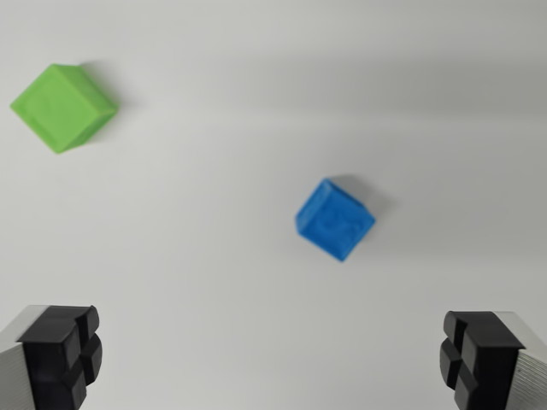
Weighing the spot at [456, 240] against the spot at [50, 143] for camera distance, the nearer is the spot at [50, 143].
The straight-line distance between the spot at [174, 390] and the spot at [456, 240] is 14.2 inches.
The spot at [310, 348] lies at a distance from the spot at [486, 75] of about 13.5 inches.
Measured point to point, the spot at [477, 13] and the spot at [50, 143] are 15.9 inches apart.
Looking at the spot at [310, 348] and the spot at [126, 134], what sits nearer the lens is the spot at [126, 134].
